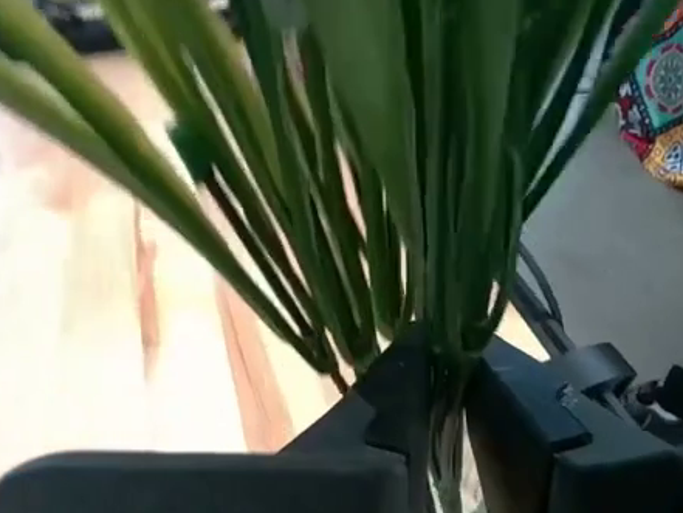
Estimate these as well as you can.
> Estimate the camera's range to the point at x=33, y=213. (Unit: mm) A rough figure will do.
427
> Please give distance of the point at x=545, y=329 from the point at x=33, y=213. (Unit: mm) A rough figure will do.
404
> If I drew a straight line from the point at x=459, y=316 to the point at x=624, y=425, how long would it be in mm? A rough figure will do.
34
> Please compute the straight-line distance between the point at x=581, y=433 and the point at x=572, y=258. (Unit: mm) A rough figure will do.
1705
